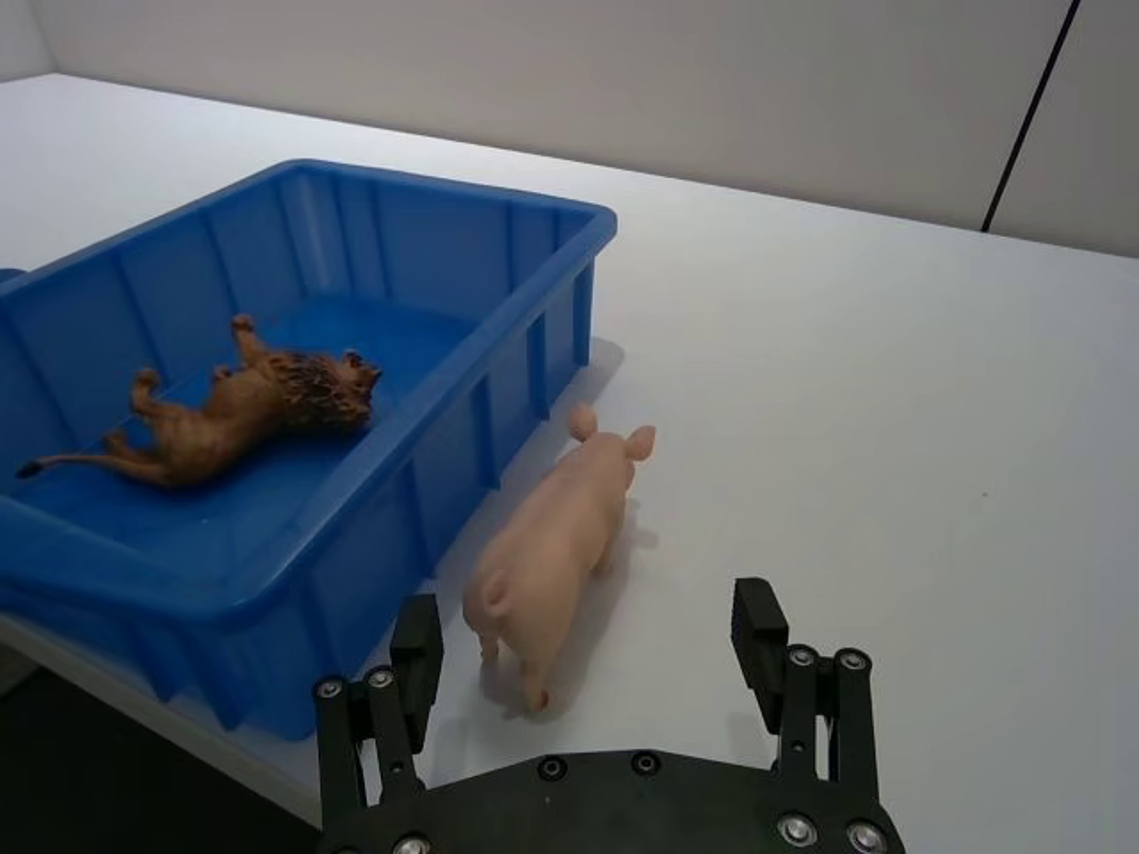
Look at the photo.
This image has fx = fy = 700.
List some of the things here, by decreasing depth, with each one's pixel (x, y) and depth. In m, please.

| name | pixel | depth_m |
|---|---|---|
| brown toy lion | [274, 392] | 0.262 |
| pink toy pig | [524, 589] | 0.174 |
| blue plastic bin | [237, 593] | 0.140 |

